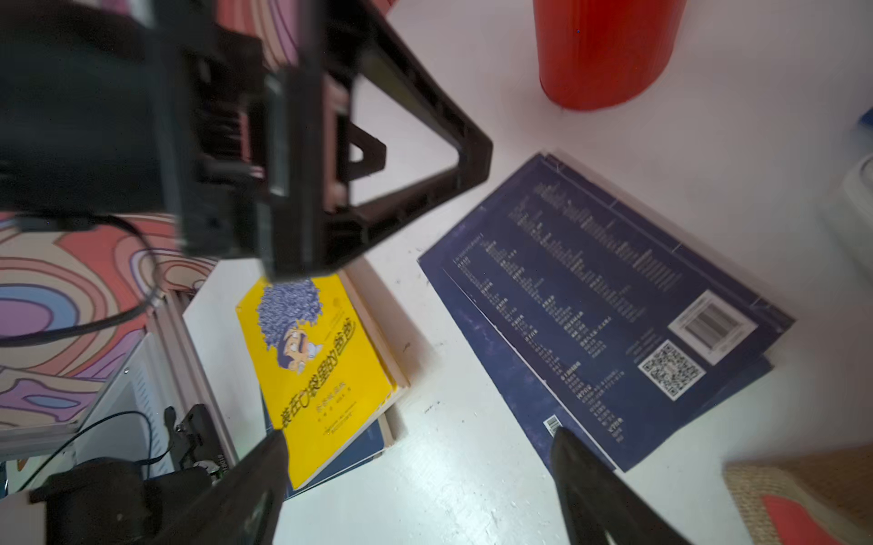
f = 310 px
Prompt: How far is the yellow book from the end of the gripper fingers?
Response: 219 millimetres.

